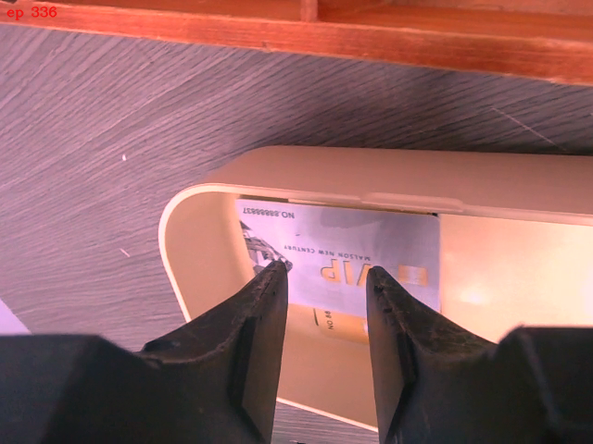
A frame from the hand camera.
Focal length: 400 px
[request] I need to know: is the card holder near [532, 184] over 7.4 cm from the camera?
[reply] Yep.
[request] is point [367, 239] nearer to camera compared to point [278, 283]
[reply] Nope.
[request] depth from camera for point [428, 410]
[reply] 5.4 cm.
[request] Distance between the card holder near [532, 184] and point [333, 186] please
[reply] 5.0 cm.
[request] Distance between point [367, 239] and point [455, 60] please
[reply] 8.8 cm.
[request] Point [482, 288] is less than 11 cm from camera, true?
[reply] Nope.
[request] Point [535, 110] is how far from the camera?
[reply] 11.0 cm.
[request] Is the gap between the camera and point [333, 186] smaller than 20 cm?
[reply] Yep.
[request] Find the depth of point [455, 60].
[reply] 7.0 cm.
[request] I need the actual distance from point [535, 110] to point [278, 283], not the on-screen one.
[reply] 9.2 cm.
